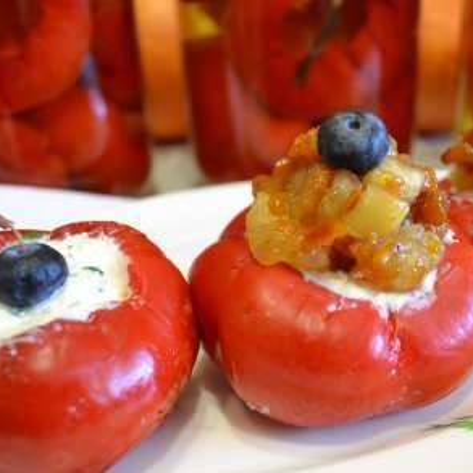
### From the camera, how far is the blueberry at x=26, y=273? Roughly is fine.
Measured from the camera, the blueberry at x=26, y=273 is 0.27 metres away.

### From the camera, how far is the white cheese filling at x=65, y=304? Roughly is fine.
Measured from the camera, the white cheese filling at x=65, y=304 is 0.28 metres away.

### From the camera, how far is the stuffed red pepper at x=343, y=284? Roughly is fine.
Measured from the camera, the stuffed red pepper at x=343, y=284 is 0.29 metres away.

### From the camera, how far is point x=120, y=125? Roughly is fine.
Measured from the camera, point x=120, y=125 is 0.40 metres away.

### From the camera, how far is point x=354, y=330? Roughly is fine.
Measured from the camera, point x=354, y=330 is 0.28 metres away.

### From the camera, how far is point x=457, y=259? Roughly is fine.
Measured from the camera, point x=457, y=259 is 0.30 metres away.

